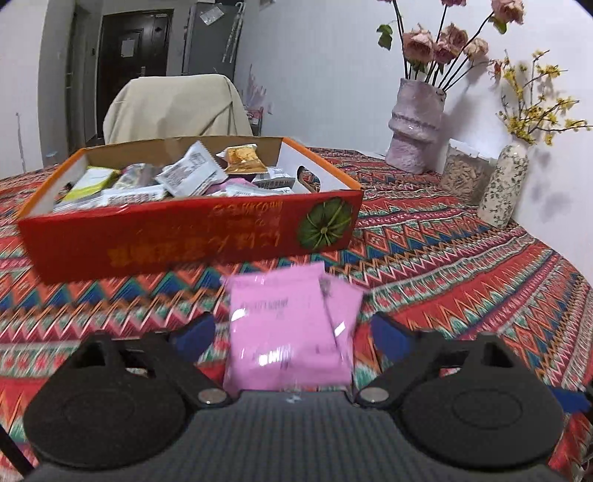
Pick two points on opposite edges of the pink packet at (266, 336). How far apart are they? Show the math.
Real size ≈ 5.9 cm
Endpoints: (230, 340), (332, 331)
Size in pixels = √((332 - 230)² + (340 - 331)²) = 102 px
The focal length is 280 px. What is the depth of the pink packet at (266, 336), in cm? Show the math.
Distance from the camera = focal length × real size / size in pixels = 280 × 5.9 / 102 = 16.2 cm
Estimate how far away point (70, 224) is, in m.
0.16
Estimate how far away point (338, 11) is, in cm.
89.4
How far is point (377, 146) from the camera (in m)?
0.90
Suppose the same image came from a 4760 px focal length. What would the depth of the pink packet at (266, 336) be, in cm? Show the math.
Distance from the camera = focal length × real size / size in pixels = 4760 × 5.9 / 102 = 275.3 cm
